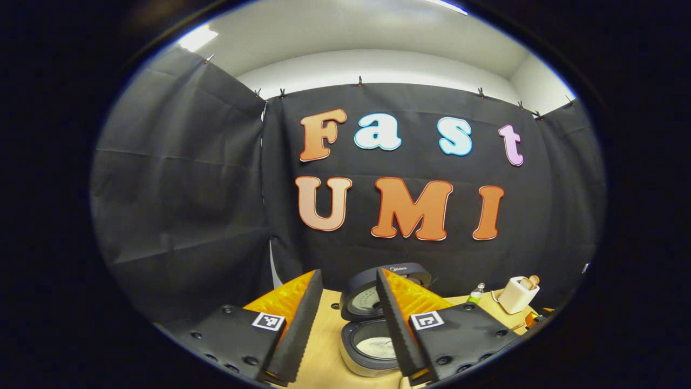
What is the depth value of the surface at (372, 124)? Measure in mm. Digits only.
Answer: 797
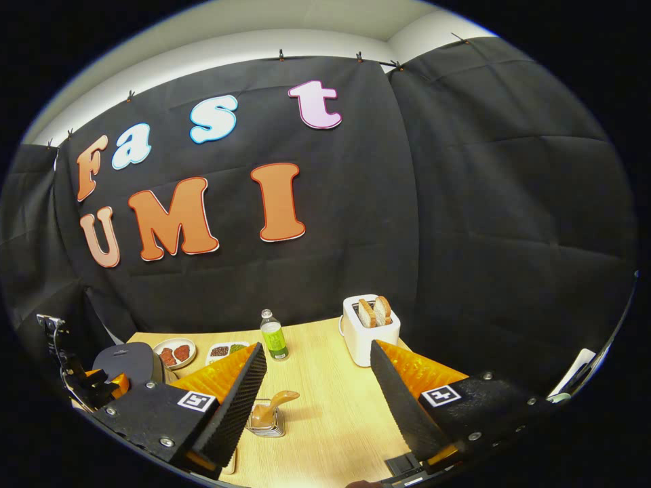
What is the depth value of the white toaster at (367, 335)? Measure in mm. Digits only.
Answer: 492
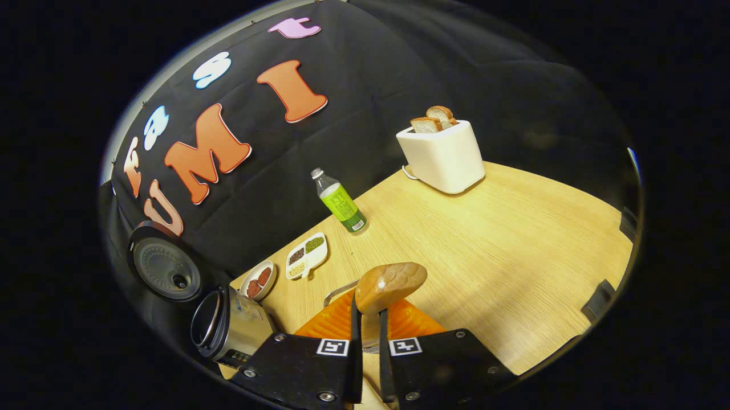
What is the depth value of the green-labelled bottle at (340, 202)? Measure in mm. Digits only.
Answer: 434
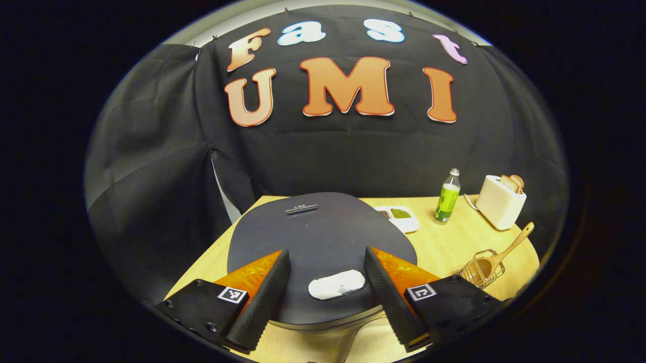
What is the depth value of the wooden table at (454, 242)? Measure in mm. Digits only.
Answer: 300
